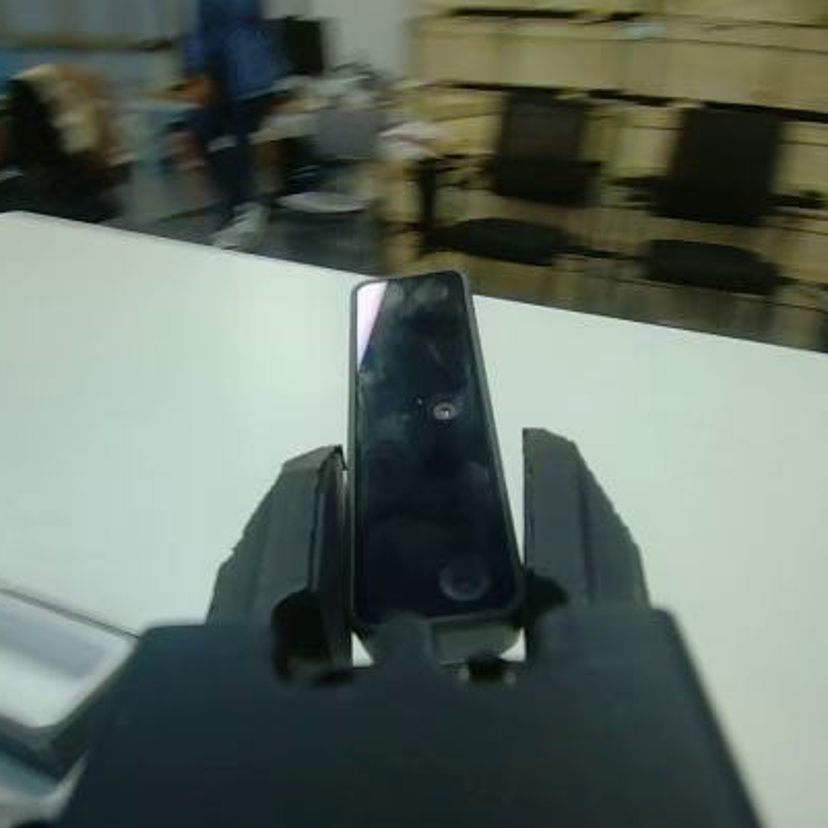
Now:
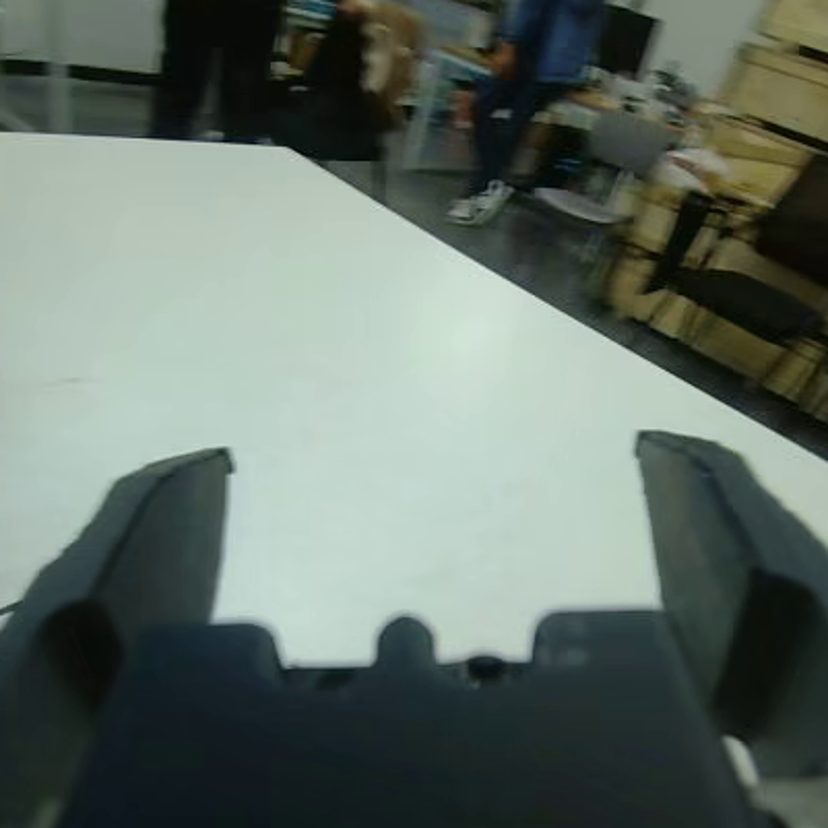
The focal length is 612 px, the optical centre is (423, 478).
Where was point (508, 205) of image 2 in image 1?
[271, 224]
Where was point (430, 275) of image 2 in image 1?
[196, 275]
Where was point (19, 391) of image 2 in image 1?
out of view
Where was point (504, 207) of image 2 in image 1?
[268, 227]
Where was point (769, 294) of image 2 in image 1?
[516, 226]
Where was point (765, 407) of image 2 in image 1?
hidden
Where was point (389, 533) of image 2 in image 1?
[231, 458]
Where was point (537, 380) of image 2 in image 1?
[322, 322]
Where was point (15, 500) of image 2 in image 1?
out of view
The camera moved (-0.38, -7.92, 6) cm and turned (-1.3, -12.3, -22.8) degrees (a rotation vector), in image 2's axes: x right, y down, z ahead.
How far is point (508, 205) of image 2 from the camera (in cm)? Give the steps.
Same point in image 1: (271, 224)
Lens distortion: small
Corrected for the turn = (271, 224) rotated by (1.3, 12.3, 22.8) degrees = (513, 198)
Parallax in y = 198 - 205 = -7 px, too small to triangulate
Depth ~ 366.8 cm
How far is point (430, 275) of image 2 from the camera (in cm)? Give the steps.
Same point in image 1: (196, 275)
Lens distortion: small
Corrected for the turn = (196, 275) rotated by (1.3, 12.3, 22.8) degrees = (426, 223)
Parallax in y = 223 - 275 = -52 px
Pixels from centre = 223 - 478 = -255 px
Depth = (focal length * move down - pixels from centre * move ahead) / parallax = (612 * (-7.92) - (-255) * 6) / (-52) = (-4847.04 - (-1530)) / (-52) = -3317.04 / (-52) = 63.8 cm
